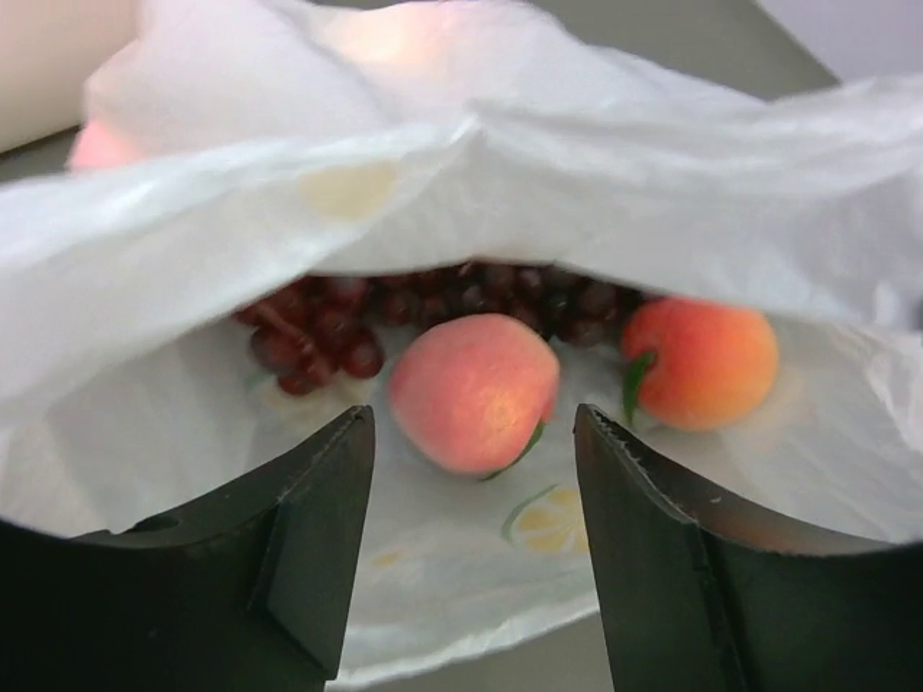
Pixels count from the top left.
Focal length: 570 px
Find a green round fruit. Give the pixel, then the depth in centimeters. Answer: I don't see a green round fruit.
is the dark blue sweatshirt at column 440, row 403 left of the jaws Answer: This photo doesn't show any dark blue sweatshirt.
